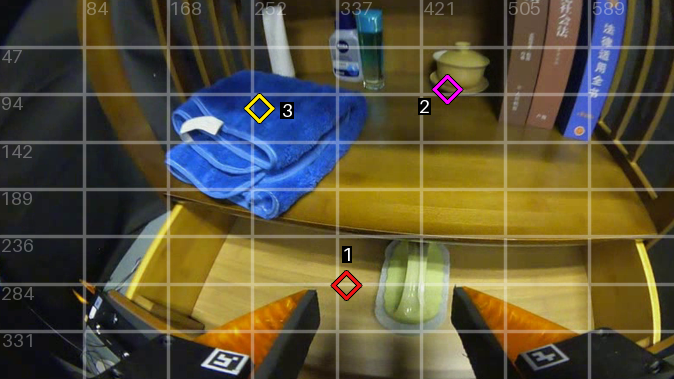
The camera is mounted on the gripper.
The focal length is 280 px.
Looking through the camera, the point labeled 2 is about 357 mm away.
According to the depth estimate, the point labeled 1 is 306 mm from the camera.
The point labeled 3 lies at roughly 278 mm from the camera.
